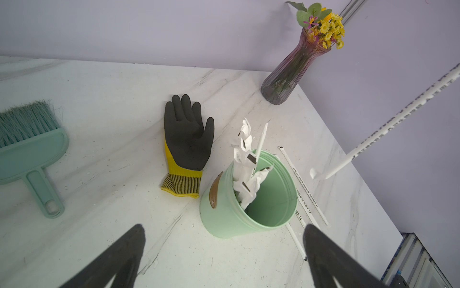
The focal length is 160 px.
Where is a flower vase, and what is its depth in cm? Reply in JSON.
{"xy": [278, 85], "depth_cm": 54.5}
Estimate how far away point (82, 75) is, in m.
0.356
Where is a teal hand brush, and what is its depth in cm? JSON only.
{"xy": [36, 133], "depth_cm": 27.0}
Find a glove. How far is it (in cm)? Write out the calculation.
Location: (189, 139)
Opposite edges: (185, 196), (190, 100)
Size in the image = √((190 − 185)² + (196 − 100)²) = 96 px
Physical size ≈ 22.1 cm
Depth = focal length × physical size / size in the image = 160 × 22.1 / 96 = 36.8 cm
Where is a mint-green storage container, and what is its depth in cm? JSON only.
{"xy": [227, 222], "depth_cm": 23.1}
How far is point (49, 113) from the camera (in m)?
0.294
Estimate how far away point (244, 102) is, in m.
0.535
